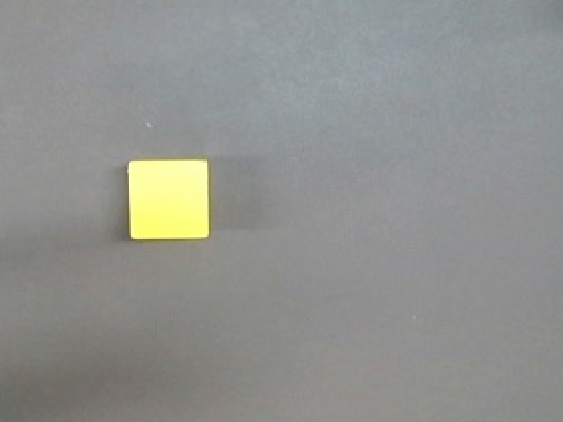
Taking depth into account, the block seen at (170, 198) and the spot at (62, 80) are 0.12 meters apart.
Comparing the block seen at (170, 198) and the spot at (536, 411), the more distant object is the spot at (536, 411).
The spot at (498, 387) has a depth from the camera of 0.57 meters.
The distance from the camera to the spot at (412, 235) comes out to 0.55 meters.
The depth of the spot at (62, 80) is 0.52 meters.
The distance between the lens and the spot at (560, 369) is 0.57 meters.
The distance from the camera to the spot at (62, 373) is 0.54 meters.
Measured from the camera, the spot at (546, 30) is 0.55 meters away.
